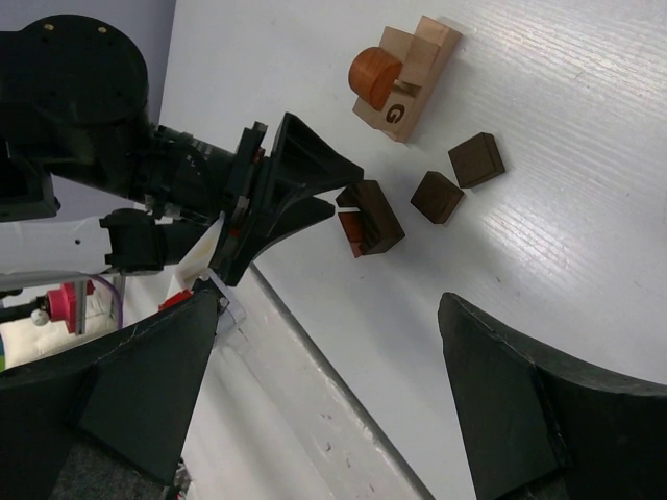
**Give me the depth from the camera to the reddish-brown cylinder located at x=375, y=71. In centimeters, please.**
~28.1 centimeters

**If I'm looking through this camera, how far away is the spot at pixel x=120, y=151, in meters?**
~0.221 meters

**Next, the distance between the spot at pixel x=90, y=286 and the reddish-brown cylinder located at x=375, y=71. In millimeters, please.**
~1415 millimeters

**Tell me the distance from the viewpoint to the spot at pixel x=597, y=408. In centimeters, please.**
~5.5 centimeters

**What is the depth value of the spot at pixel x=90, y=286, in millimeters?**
~1367 millimeters

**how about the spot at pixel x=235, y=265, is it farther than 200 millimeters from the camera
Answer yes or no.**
yes

